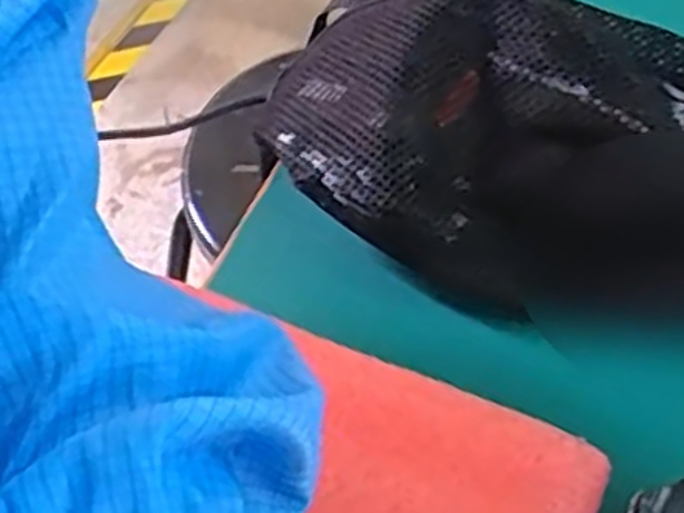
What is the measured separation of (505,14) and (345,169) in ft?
0.317

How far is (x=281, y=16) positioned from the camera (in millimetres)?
1603

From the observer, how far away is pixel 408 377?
380 millimetres

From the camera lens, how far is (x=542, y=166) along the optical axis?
42.1 cm

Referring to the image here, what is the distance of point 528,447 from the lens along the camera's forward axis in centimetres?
36.3

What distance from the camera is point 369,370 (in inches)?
15.05

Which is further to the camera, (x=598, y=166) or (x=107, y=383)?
(x=598, y=166)

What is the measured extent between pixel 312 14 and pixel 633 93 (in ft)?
4.047

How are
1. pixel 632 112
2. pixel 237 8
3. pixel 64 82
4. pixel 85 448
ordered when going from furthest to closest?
pixel 237 8
pixel 632 112
pixel 64 82
pixel 85 448

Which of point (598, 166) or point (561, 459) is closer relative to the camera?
point (561, 459)

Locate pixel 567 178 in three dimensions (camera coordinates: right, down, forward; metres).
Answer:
(0.097, -0.034, 0.422)

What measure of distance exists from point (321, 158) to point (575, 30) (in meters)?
0.121

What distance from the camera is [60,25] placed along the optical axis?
0.331 metres

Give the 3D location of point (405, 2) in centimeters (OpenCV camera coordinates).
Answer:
(2.9, -11.5, 44.2)

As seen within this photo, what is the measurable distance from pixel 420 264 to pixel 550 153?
0.074 metres

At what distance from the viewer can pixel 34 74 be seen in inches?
12.44

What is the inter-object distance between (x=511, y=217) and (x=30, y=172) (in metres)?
0.209

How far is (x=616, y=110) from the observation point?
0.409 meters

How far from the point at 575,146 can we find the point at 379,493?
16.8 centimetres

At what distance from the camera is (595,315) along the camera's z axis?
1.379 feet

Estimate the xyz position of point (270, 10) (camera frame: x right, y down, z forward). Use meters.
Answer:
(-0.116, -0.403, 1.608)

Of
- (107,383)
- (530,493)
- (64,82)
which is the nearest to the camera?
(107,383)

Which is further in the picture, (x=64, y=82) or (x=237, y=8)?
(x=237, y=8)
